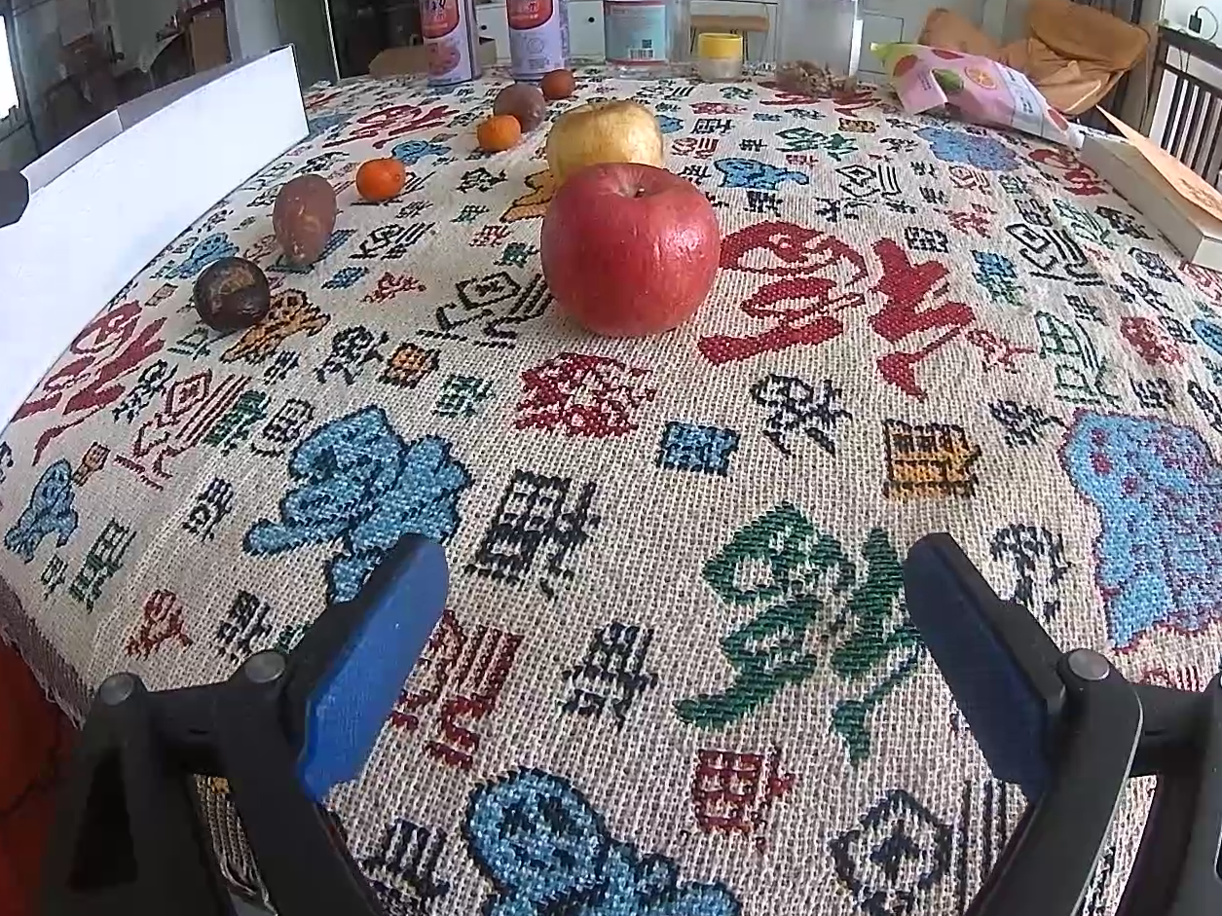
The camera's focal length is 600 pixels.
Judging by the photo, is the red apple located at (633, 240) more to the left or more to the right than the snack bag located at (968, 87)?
left
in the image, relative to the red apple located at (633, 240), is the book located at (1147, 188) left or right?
right
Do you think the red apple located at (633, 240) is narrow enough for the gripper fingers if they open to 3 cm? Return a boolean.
False
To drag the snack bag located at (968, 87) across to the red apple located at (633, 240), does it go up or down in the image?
down
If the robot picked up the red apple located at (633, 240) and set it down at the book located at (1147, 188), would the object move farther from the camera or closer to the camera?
farther
